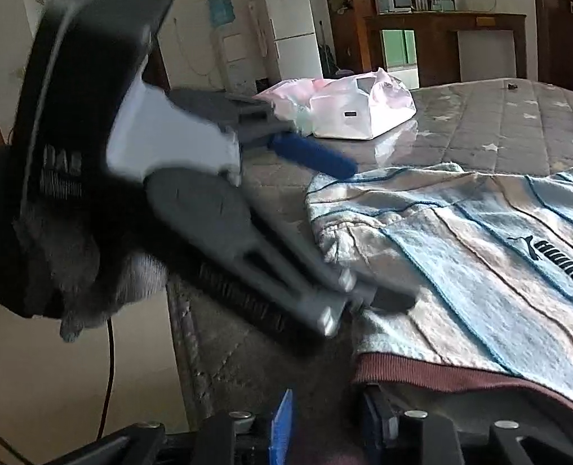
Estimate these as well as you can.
* **which nearer the point at (x=508, y=241) or the point at (x=272, y=384):** the point at (x=272, y=384)
* **Euclidean distance the point at (x=508, y=241) to the point at (x=272, y=384):** 172 mm
* **the point at (x=429, y=353) distance to camera:** 169 mm
* **the point at (x=213, y=75) distance from viewpoint:** 4603 mm
* **the point at (x=183, y=37) / the point at (x=125, y=267) distance:** 4861 mm
* **lens-to-point at (x=207, y=22) distance:** 4309 mm
